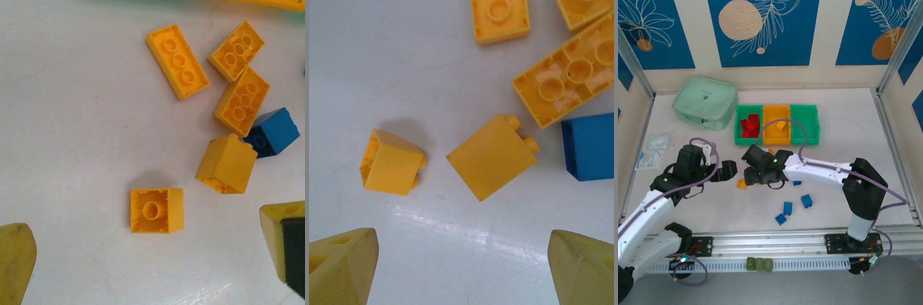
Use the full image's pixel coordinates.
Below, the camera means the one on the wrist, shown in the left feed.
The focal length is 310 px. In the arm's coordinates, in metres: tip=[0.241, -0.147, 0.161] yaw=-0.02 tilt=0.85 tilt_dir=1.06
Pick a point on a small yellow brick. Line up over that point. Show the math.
Small yellow brick: at (156, 210)
Spot straight below the gripper: (90, 224)
Offset right in the picture ≈ 0.044 m
Offset up in the picture ≈ 0.009 m
Picture right, in the arm's axes = (cos(yaw), sin(yaw)) = (cos(-0.02), sin(-0.02)) = (1.000, -0.020)
Picture up, in the arm's axes = (-sin(yaw), cos(yaw)) = (0.020, 1.000)
Move = offset right × picture right + offset up × picture up = 0.044 × (1.000, -0.020) + 0.009 × (0.020, 1.000) = (0.044, 0.008) m
Target = tip + move = (0.241, -0.147) + (0.044, 0.008) = (0.285, -0.139) m
Length of the move = √(0.044² + 0.008²) = 0.045 m
Lined up to begin with (within 0.02 m)? 0.045 ≥ 0.02, so no
